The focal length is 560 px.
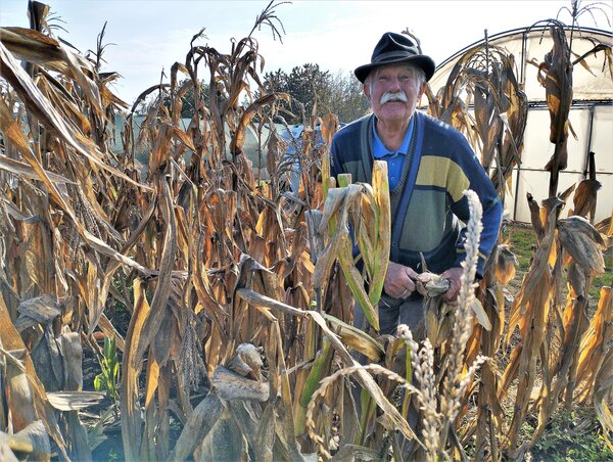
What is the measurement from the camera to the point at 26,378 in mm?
1033

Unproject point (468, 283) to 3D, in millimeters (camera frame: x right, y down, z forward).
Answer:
(163, 53, 559)

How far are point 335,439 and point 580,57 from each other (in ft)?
4.74

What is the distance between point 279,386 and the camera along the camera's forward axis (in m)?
1.14

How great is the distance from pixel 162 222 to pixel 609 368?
1.61m

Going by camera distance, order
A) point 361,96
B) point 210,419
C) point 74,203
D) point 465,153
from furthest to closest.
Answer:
point 361,96
point 465,153
point 74,203
point 210,419

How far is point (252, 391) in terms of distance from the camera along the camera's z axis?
1059mm

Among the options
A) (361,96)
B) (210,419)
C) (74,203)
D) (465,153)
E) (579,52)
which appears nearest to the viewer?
(210,419)

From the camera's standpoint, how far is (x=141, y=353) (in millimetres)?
1227

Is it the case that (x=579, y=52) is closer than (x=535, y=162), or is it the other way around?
(x=579, y=52)

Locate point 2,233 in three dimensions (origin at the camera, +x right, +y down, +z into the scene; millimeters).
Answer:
(-840, 7, 1534)

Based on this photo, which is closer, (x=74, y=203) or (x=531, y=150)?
(x=74, y=203)

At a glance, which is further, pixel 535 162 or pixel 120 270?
pixel 535 162

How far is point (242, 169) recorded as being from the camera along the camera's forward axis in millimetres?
2385

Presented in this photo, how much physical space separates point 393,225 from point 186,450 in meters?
0.90

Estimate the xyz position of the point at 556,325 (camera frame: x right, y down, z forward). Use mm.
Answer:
(859, 325, 1910)

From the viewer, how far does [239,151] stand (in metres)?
2.04

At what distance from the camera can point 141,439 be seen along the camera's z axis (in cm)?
141

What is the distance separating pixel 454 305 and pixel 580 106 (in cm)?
670

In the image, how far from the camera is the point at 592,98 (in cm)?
713

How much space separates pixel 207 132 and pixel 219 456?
1.54m

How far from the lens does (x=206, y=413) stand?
1145mm

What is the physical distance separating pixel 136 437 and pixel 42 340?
33 centimetres
